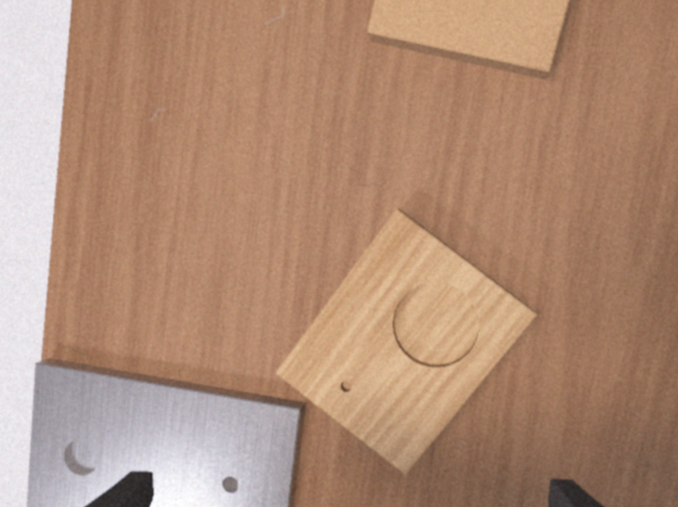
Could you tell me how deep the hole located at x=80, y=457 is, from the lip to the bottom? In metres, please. 0.004
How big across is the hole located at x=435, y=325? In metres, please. 0.031
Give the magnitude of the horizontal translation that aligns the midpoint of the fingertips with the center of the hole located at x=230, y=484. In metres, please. 0.086
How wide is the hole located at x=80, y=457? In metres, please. 0.015
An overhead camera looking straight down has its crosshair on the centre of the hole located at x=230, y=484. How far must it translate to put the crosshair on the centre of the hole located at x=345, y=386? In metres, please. 0.062
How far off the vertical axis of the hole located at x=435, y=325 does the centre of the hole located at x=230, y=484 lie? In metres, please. 0.101
